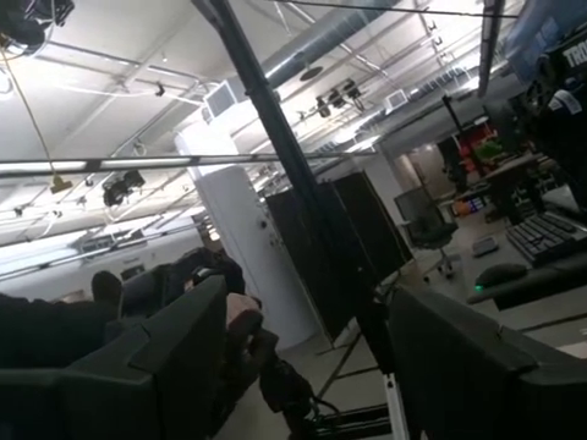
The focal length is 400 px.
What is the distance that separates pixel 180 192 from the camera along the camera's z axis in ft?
17.145

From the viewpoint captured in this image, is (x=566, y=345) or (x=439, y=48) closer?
(x=566, y=345)

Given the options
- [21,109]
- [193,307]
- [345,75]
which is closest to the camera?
[193,307]

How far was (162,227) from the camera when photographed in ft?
16.719

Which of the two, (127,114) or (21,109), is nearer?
(21,109)

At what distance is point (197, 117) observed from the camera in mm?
4351

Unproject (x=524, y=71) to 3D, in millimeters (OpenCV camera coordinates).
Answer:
(761, -492, 1354)

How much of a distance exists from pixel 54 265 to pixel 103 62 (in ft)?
9.056

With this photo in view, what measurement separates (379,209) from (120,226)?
340.4cm

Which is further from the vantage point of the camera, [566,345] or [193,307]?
[566,345]

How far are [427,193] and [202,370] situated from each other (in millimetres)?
5134

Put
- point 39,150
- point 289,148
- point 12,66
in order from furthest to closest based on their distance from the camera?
point 39,150
point 12,66
point 289,148

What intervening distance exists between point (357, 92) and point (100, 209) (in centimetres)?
362.1

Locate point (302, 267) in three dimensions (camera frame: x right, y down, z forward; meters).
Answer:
(0.099, 0.558, 4.710)

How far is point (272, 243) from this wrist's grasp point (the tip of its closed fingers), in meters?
4.830

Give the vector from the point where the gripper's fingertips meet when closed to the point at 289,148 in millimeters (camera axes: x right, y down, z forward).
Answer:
(-12, -150, 615)

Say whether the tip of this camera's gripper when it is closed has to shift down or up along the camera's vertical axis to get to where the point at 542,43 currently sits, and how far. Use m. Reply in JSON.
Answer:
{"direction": "up", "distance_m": 0.495}

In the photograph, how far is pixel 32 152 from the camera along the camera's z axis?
11.756 feet

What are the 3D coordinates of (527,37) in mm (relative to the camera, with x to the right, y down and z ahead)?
(671, -526, 1175)

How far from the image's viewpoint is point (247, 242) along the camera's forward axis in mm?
4799

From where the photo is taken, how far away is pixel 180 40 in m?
3.319

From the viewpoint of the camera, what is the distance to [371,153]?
529.1cm

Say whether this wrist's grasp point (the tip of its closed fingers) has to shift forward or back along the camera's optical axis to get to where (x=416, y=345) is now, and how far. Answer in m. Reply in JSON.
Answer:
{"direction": "back", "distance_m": 0.021}

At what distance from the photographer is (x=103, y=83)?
3.309 m

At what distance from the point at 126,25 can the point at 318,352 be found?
3697 millimetres

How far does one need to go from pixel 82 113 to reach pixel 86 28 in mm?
977

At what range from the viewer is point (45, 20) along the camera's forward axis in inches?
83.30
